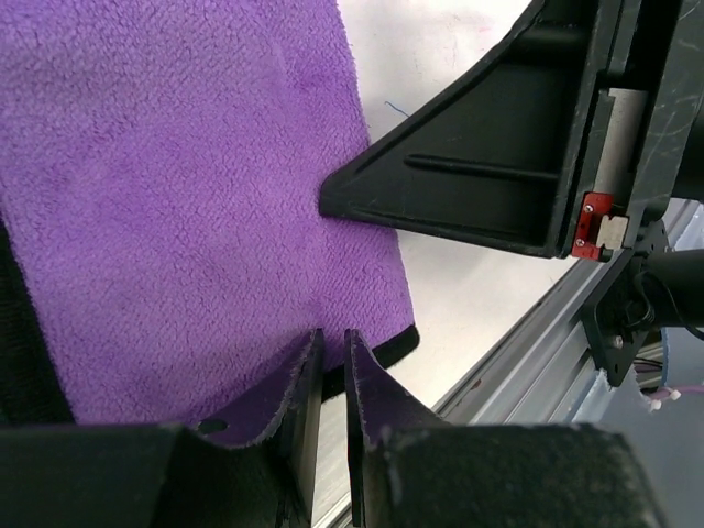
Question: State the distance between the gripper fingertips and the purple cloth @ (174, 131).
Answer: 83 millimetres

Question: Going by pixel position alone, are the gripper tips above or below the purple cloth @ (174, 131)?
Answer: below

